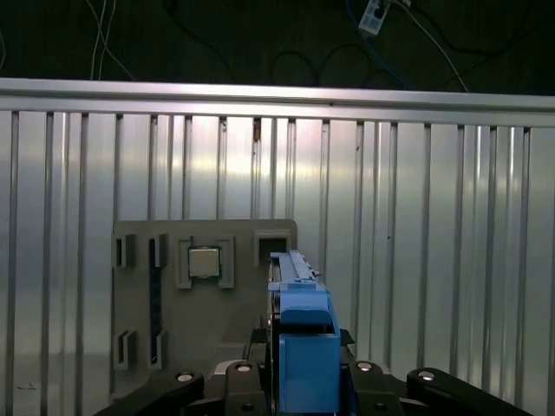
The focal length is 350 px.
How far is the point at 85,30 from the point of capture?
1.219m

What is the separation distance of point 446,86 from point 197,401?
4.626 feet

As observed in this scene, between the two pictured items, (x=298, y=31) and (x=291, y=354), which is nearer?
(x=291, y=354)

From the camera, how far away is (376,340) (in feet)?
1.321

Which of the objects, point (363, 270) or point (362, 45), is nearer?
point (363, 270)

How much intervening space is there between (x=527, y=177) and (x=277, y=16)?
3.556ft

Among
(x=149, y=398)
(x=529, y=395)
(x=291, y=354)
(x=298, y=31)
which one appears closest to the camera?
(x=149, y=398)

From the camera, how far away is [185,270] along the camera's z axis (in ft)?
1.253

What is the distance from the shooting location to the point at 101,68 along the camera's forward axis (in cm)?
122.0

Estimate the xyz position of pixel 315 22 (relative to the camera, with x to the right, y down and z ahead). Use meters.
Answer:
(0.142, -0.677, 1.223)

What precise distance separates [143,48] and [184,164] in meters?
1.041

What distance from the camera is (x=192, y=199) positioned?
399 mm

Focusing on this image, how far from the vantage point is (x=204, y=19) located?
1.218m

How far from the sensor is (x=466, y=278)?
40.4 cm

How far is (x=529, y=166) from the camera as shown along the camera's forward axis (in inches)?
16.02

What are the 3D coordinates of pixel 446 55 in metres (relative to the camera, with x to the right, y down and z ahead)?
(0.622, -0.573, 1.242)

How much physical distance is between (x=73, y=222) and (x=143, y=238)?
0.286ft

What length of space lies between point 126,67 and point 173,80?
0.583 feet

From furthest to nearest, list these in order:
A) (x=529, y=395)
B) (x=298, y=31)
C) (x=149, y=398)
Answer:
1. (x=298, y=31)
2. (x=529, y=395)
3. (x=149, y=398)

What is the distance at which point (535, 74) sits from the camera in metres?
1.253

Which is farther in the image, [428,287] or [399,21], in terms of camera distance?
[399,21]

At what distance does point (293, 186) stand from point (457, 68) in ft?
3.843

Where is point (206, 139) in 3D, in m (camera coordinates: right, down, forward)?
(-0.080, -0.084, 0.399)
